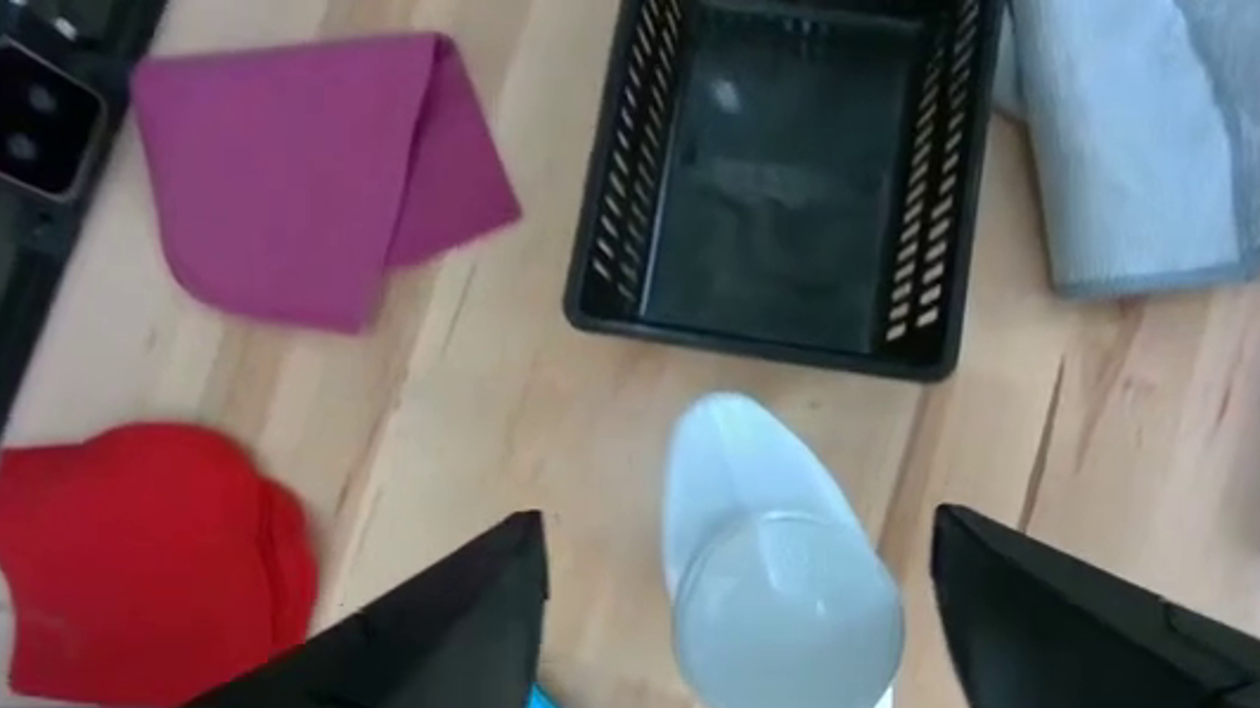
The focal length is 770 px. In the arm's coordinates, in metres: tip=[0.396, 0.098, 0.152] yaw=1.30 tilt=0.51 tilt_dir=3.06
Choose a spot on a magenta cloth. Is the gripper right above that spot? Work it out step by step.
Magenta cloth: pixel (323, 157)
Going straight down, the gripper lands at: (754, 552)
Offset right in the image ≈ -0.157 m
Offset up in the image ≈ 0.136 m
Image right, in the arm's axes = (cos(yaw), sin(yaw)) = (cos(1.30), sin(1.30)) = (0.267, 0.964)
Image up, in the arm's axes = (-sin(yaw), cos(yaw)) = (-0.964, 0.267)
Move = offset right * image right + offset up * image up = -0.157 * (0.267, 0.964) + 0.136 * (-0.964, 0.267) = (-0.173, -0.115) m
New position = tip + move = (0.396, 0.098) + (-0.173, -0.115) = (0.223, -0.017) m
Length of the move = sqrt((-0.173)^2 + (-0.115)^2) = 0.208 m
Lined up (within 0.02 m)? 0.208 >= 0.02, so no
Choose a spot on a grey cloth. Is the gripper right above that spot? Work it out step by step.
Grey cloth: pixel (1175, 95)
Going straight down, the gripper lands at: (754, 552)
Offset right in the image ≈ 0.137 m
Offset up in the image ≈ 0.145 m
Image right, in the arm's axes = (cos(yaw), sin(yaw)) = (cos(1.30), sin(1.30)) = (0.267, 0.964)
Image up, in the arm's axes = (-sin(yaw), cos(yaw)) = (-0.964, 0.267)
Move = offset right * image right + offset up * image up = 0.137 * (0.267, 0.964) + 0.145 * (-0.964, 0.267) = (-0.103, 0.171) m
New position = tip + move = (0.396, 0.098) + (-0.103, 0.171) = (0.293, 0.269) m
Length of the move = sqrt((-0.103)^2 + 0.171^2) = 0.200 m
Lined up (within 0.02 m)? 0.200 >= 0.02, so no
